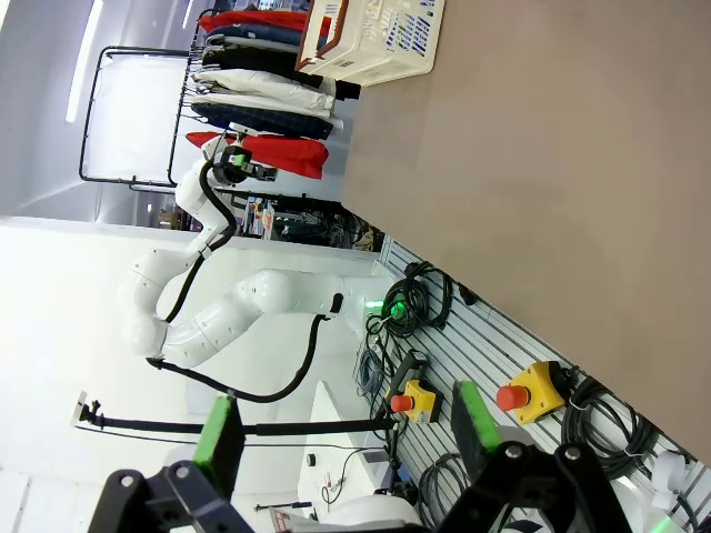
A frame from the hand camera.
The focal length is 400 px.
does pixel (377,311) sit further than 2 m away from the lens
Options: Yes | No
No
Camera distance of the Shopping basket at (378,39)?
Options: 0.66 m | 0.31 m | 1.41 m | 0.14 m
0.66 m
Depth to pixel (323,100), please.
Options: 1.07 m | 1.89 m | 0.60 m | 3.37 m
1.89 m
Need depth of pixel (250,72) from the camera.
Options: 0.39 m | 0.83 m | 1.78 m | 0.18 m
1.78 m
